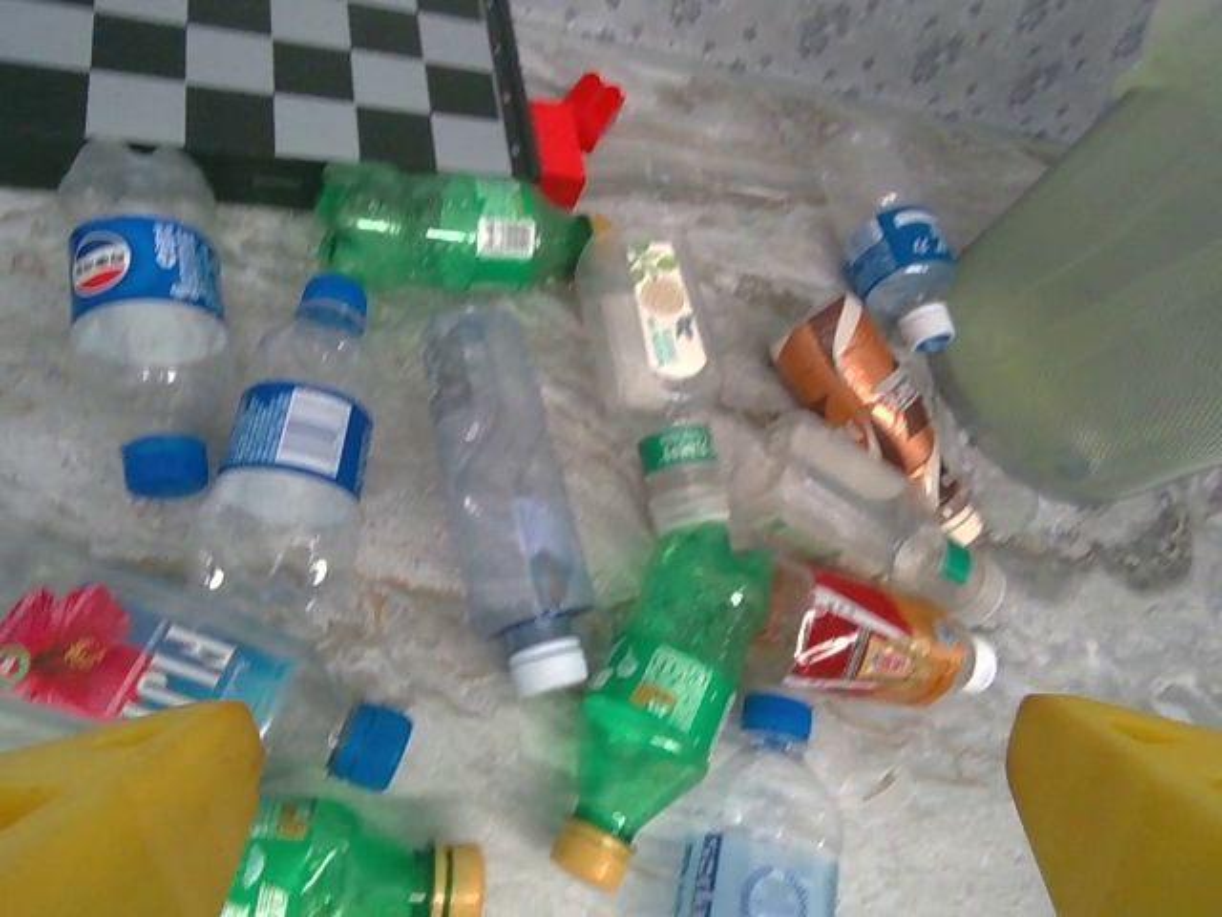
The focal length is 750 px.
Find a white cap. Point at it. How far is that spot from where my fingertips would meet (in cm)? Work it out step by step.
Where the fingertips would meet: pixel (630, 741), depth ≈ 9.3 cm
White cap: pixel (545, 667), depth ≈ 31.2 cm
Forward = object depth − fingertip depth = 31.2 − 9.3 = 21.9 cm
Right of the fingertips ≈ -3.3 cm
Down from the fingertips ≈ 5.2 cm
Distance = √(forward² + right² + down²) = √(21.9² + (-3.3)² + 5.2²) = 22.7 cm
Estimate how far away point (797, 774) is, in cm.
32.8
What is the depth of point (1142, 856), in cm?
7.0
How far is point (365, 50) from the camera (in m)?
0.415
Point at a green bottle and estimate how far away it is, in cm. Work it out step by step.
Pixel: (655, 707)
Opposite edges: (594, 679), (720, 728)
Span in the image = √((720 − 594)² + (728 − 679)²) = 135 px
Real span ≈ 5.6 cm
Depth = focal length × real span / span in the image = 750 × 5.6 / 135 = 31.1 cm
